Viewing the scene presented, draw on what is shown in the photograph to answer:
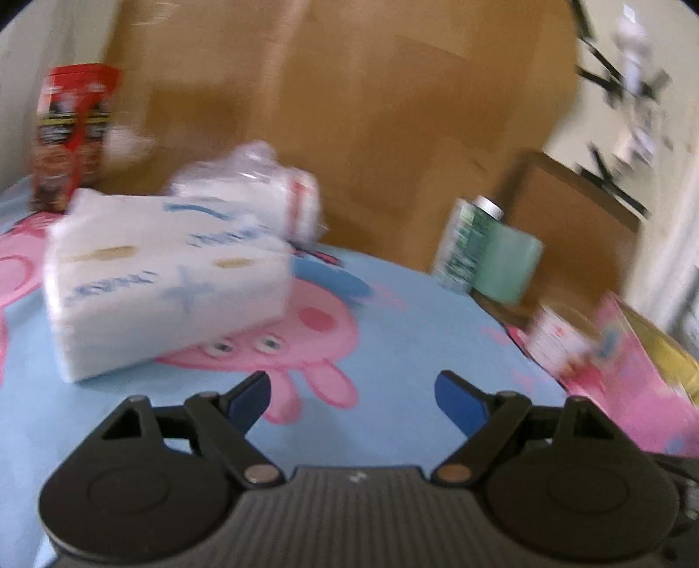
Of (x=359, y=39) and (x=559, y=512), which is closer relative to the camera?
(x=559, y=512)

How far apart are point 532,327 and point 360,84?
14.88 inches

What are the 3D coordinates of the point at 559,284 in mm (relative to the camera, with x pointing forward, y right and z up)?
(490, 351, 26)

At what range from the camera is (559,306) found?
320mm

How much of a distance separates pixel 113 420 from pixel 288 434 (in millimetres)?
93

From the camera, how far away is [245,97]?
14.88 inches

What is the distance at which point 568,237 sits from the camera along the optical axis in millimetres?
454

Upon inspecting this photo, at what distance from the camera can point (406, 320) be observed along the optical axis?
11.58 inches

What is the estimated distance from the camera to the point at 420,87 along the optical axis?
37.1 centimetres

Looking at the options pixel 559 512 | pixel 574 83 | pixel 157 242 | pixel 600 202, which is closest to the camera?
pixel 559 512

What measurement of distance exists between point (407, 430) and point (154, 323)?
5.99 inches

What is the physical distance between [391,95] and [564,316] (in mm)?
353

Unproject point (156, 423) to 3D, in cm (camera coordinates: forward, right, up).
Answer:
(7.2, -5.6, -3.4)

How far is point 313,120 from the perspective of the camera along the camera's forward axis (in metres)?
0.398

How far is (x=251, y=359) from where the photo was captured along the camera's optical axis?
186 mm

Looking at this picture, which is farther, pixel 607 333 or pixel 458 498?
pixel 607 333

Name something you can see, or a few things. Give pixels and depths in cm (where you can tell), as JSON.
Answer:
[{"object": "green can", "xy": [467, 244], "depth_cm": 41.0}, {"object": "red snack box", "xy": [74, 130]}, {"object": "white tissue pack", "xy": [166, 279], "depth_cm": 14.3}, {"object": "mint roll", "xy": [506, 266], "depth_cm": 41.0}, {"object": "pink box", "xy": [624, 385], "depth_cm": 24.5}]

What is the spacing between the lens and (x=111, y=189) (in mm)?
403
